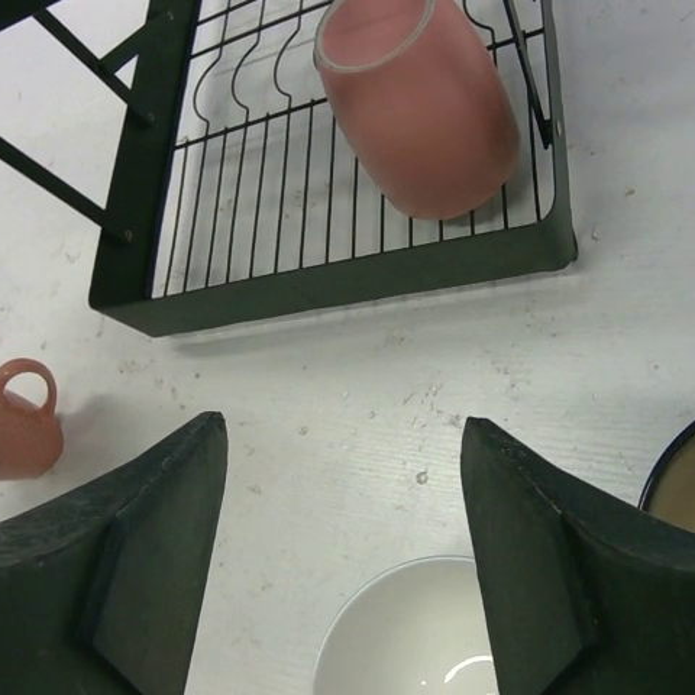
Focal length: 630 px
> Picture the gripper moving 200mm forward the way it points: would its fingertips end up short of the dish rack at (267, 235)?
yes
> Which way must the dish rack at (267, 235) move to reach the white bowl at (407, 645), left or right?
right
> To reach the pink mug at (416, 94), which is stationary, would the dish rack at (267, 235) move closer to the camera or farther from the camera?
closer
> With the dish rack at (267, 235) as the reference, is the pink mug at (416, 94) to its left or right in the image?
right
